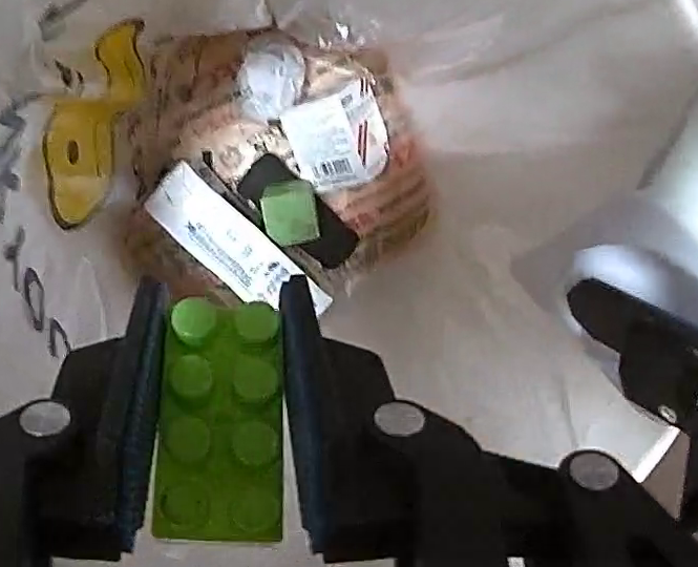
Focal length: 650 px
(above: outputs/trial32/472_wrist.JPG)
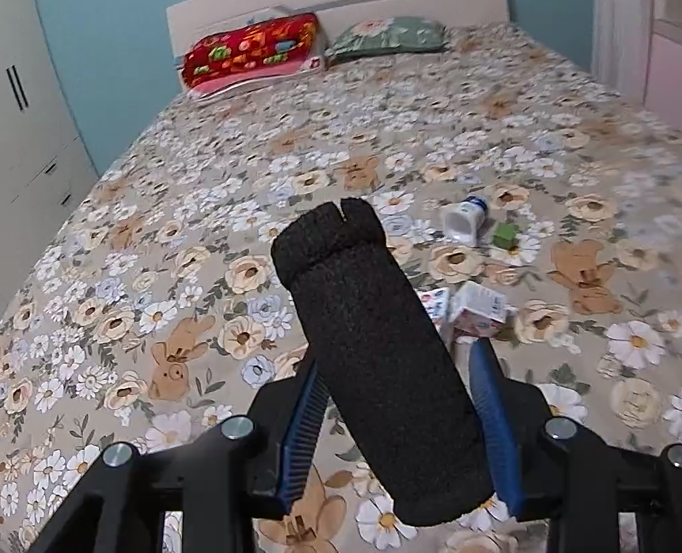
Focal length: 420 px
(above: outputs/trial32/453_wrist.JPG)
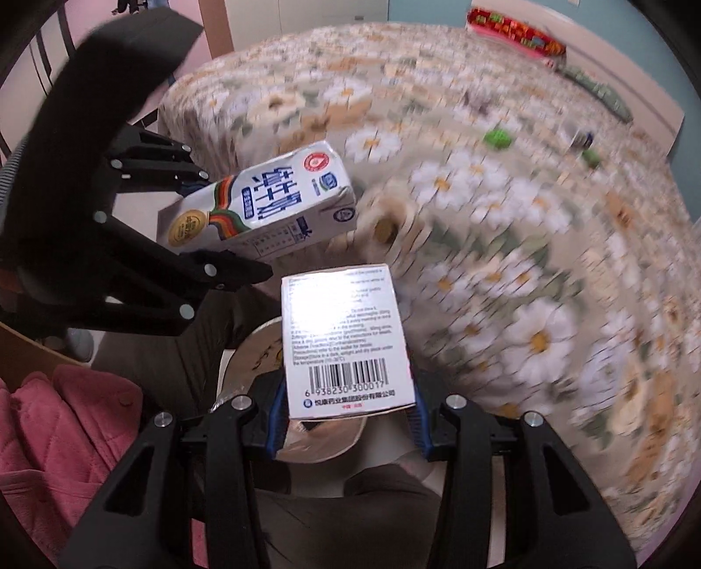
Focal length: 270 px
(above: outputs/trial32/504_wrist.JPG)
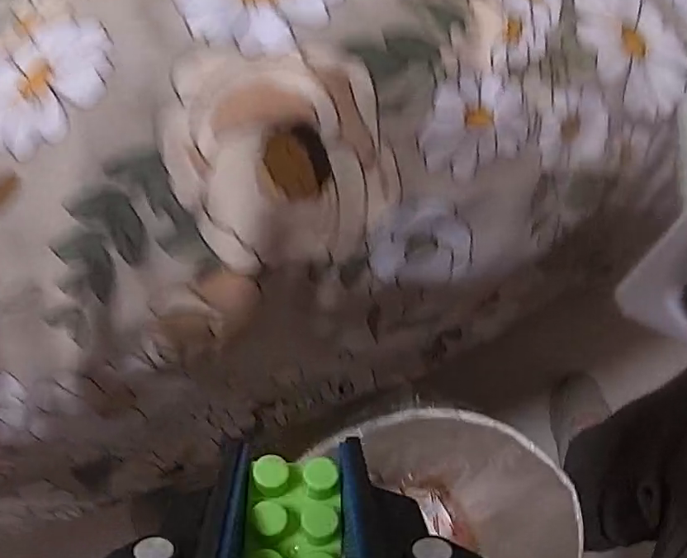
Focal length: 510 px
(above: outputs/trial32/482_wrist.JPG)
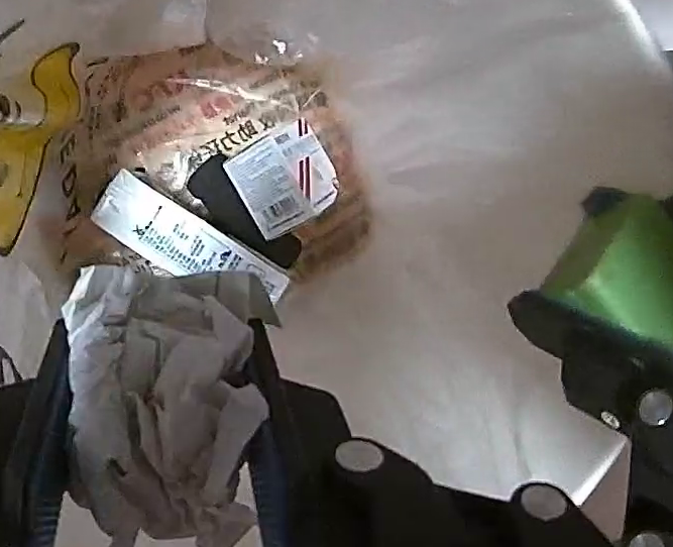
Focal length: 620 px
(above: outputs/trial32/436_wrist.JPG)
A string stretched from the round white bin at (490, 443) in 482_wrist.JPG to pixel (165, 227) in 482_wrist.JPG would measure 31.1 cm.
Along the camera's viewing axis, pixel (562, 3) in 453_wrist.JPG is 167.7 cm out.
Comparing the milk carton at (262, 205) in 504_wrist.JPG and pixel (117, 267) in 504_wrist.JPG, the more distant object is the milk carton at (262, 205) in 504_wrist.JPG.
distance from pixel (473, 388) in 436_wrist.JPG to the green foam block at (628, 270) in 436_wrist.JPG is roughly 15.4 cm
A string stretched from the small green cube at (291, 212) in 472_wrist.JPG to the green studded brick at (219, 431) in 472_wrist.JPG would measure 27.3 cm.
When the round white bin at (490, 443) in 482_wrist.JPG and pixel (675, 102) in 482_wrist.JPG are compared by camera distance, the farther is the round white bin at (490, 443) in 482_wrist.JPG.
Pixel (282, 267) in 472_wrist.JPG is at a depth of 36.4 cm.
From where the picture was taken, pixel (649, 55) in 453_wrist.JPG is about 139.8 cm away.
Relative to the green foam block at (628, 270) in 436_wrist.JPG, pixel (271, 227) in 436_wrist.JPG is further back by 25.2 cm.
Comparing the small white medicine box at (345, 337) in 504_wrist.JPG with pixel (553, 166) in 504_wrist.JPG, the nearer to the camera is the small white medicine box at (345, 337) in 504_wrist.JPG.
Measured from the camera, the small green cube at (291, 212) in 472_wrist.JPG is 36.8 cm away.
